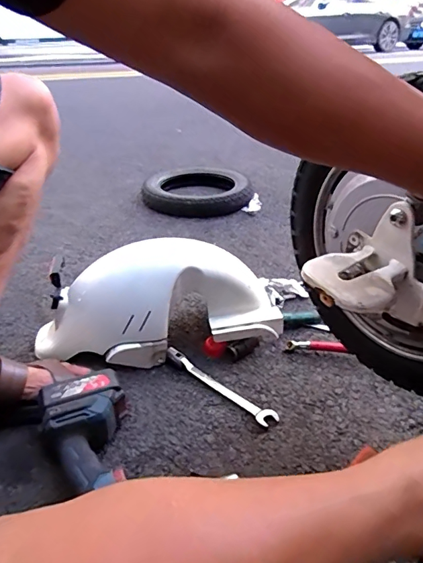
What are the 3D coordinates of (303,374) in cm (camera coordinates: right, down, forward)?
(15.6, 15.7, 74.7)

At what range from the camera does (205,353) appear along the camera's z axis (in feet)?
2.587

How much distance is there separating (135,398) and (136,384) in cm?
3.2

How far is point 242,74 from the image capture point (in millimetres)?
300

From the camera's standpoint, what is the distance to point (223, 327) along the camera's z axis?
2.529 ft

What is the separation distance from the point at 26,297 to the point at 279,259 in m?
0.583

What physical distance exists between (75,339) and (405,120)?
0.608m

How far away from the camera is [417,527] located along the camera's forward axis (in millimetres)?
222

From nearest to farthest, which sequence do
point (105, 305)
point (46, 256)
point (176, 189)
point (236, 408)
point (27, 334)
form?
point (236, 408)
point (105, 305)
point (27, 334)
point (46, 256)
point (176, 189)

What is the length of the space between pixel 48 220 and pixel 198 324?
2.217ft

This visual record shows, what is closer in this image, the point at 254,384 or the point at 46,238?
the point at 254,384

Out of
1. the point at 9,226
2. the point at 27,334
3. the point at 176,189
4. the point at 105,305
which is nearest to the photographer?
the point at 9,226

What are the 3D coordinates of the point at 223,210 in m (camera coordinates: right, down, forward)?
(0.035, -0.213, 1.334)

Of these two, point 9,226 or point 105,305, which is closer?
point 9,226

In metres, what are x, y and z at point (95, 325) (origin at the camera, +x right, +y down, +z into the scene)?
(-0.196, 0.074, 0.744)

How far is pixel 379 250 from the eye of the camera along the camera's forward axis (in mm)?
452

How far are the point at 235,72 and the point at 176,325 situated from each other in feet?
2.012

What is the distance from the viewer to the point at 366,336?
1.953 feet

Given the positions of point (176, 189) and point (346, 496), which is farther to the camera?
point (176, 189)

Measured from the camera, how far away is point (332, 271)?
42.8cm

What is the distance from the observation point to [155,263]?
29.60 inches

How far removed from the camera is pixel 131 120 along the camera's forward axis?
1.881 metres

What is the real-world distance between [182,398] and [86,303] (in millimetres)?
229
